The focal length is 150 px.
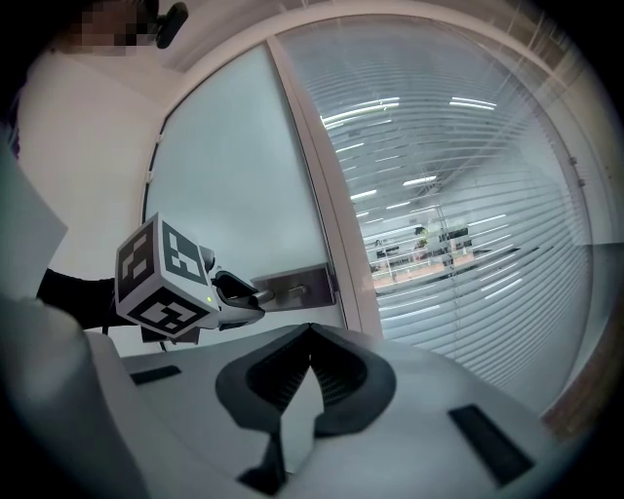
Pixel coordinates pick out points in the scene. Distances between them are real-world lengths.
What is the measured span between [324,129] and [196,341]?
1.340 ft

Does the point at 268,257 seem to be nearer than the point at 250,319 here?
No

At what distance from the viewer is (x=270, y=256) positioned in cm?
30.4

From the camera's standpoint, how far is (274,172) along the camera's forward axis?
1.009 feet

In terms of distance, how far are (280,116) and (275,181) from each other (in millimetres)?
213

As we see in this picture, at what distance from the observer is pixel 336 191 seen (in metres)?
0.239

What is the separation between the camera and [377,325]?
0.214 meters

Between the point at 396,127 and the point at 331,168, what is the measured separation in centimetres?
17.9

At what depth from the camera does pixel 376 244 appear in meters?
0.239

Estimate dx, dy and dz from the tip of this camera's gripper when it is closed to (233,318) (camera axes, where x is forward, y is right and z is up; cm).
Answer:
(5.5, -9.2, -3.1)

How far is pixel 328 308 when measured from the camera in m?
0.269

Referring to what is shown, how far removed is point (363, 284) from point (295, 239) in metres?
0.152

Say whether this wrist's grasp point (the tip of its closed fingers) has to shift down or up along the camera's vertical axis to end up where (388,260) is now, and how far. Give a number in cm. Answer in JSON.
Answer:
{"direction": "up", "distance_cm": 3.7}

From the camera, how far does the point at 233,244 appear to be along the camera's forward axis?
0.329 meters

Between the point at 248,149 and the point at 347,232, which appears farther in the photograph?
the point at 248,149

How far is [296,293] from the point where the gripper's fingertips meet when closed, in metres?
0.143

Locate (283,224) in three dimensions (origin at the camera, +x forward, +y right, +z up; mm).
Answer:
(298, -61, 55)

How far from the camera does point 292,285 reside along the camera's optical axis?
0.837ft

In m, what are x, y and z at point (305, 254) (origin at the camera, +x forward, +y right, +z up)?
(0.282, -0.013, -0.007)

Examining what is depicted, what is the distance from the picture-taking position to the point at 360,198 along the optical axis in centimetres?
24.4

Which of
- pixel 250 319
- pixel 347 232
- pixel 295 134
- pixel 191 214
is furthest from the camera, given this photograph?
pixel 191 214

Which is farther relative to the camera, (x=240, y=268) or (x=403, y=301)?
(x=240, y=268)

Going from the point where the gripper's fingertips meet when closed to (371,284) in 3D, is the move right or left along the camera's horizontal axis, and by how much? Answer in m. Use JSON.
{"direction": "right", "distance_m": 0.100}

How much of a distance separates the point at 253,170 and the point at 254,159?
3.3cm

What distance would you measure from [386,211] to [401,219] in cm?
2.9

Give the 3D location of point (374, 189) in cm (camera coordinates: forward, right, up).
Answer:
(23.9, 11.1, 11.0)

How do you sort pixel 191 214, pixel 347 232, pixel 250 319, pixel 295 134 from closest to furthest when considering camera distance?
pixel 250 319, pixel 347 232, pixel 295 134, pixel 191 214
